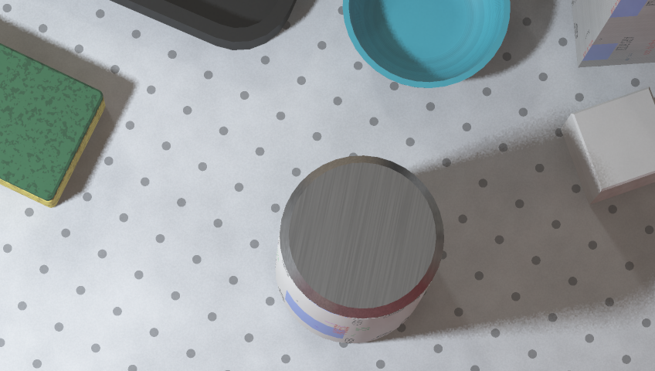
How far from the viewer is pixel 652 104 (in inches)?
46.97

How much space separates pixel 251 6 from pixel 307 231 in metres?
0.170

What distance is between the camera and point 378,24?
1231mm

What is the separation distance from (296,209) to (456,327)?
142 millimetres

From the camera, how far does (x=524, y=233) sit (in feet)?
4.006

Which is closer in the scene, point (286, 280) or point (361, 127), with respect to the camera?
point (286, 280)

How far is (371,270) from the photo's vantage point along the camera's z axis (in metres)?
1.104

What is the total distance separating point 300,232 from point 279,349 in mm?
118

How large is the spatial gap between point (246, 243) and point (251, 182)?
0.100 feet

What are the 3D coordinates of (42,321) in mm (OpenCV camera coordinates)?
(-139, 66, 1204)

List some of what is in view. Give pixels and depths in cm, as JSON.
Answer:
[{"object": "can", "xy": [358, 248], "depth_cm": 110.5}]

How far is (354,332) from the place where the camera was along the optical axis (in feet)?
3.799

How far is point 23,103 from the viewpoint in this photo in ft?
3.919

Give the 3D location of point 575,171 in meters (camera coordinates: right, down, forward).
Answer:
(0.123, -0.007, 1.227)

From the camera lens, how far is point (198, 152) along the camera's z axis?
1.221m

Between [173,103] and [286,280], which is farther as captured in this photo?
[173,103]

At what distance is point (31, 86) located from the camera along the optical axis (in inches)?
47.09
